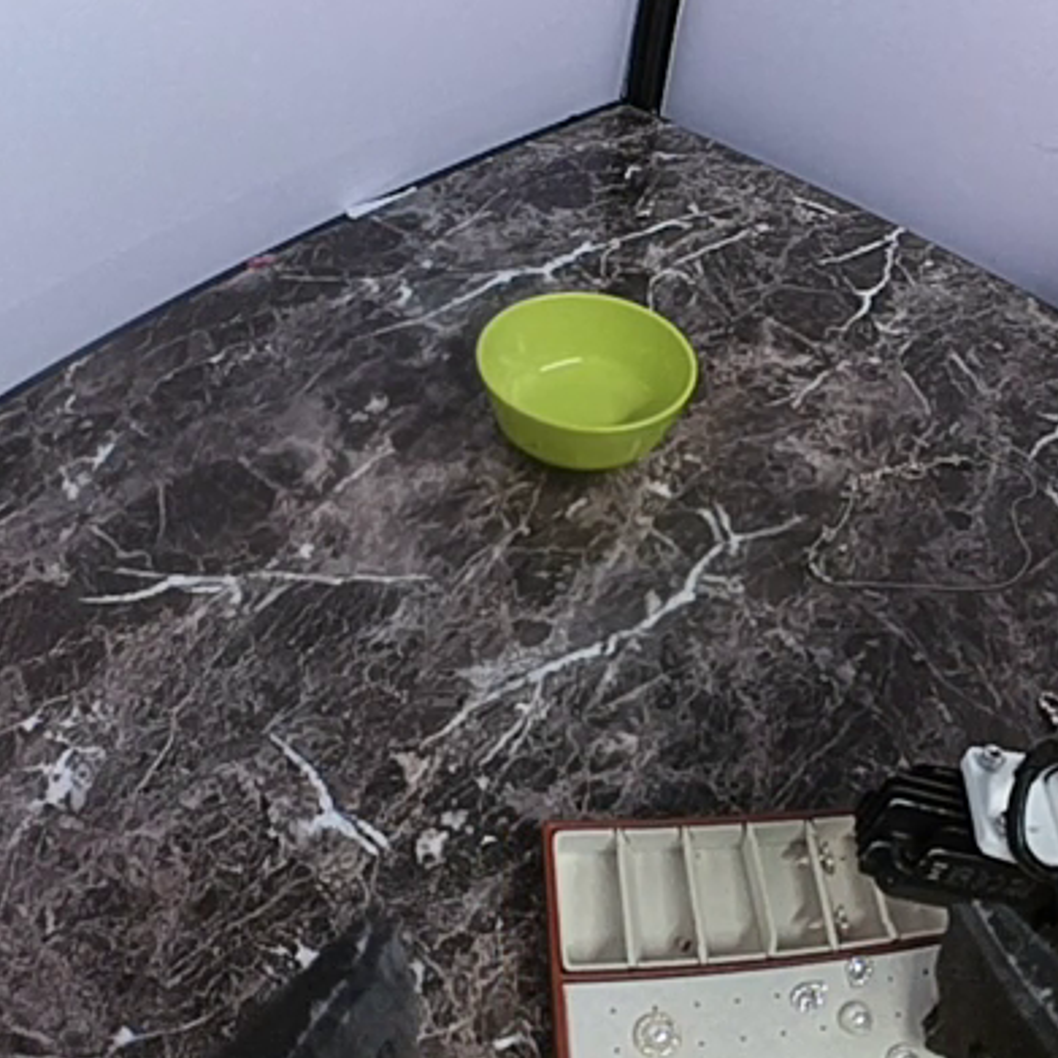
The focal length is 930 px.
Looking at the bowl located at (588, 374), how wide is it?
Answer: 11cm or so.
